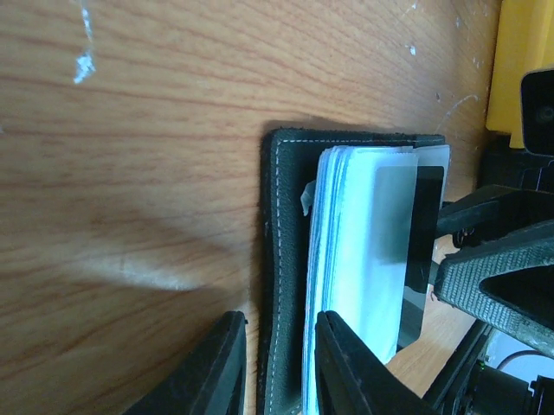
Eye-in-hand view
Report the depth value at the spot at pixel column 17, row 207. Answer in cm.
Approx. 5.5 centimeters
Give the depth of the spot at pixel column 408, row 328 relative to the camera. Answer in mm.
Approx. 166 millimeters
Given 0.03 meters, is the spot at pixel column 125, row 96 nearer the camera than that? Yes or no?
No
